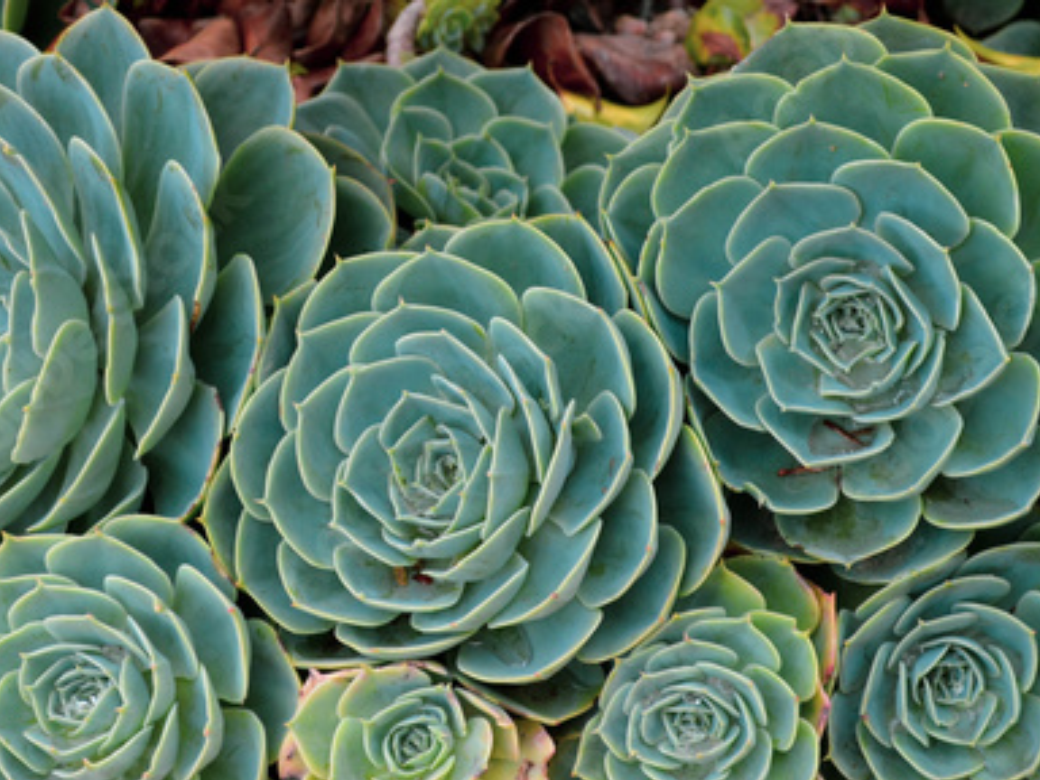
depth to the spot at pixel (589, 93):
0.710 m
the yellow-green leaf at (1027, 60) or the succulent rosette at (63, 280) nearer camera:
the succulent rosette
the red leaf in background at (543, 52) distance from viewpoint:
0.712 m
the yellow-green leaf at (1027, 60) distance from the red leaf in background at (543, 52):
0.163 m
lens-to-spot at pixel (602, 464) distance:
0.529 m
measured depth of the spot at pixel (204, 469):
0.558 m
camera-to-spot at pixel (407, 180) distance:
0.619 m
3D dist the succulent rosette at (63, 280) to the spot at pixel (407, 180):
0.122 m
